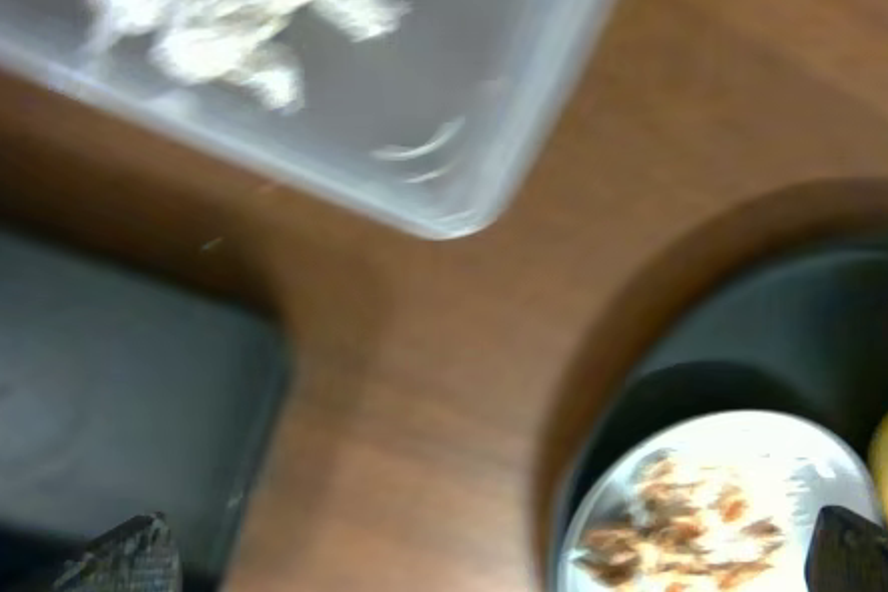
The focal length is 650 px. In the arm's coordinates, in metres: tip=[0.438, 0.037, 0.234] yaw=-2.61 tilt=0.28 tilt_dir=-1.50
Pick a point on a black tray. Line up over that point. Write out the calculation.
Black tray: at (71, 386)
Going straight down, the gripper lands at: (436, 284)
Gap right in the picture ≈ -0.184 m
Gap up in the picture ≈ -0.049 m
Picture right, in the arm's axes = (cos(yaw), sin(yaw)) = (cos(-2.61), sin(-2.61)) = (-0.862, -0.507)
Picture up, in the arm's axes = (-sin(yaw), cos(yaw)) = (0.507, -0.862)
Move = gap right * picture right + gap up * picture up = -0.184 * (-0.862, -0.507) + (-0.049) * (0.507, -0.862) = (0.134, 0.136) m
New position = tip + move = (0.438, 0.037) + (0.134, 0.136) = (0.572, 0.173) m
Length of the move = sqrt(0.134^2 + 0.136^2) = 0.191 m
Lined up before the move (within 0.02 m)? 0.191 >= 0.02, so no
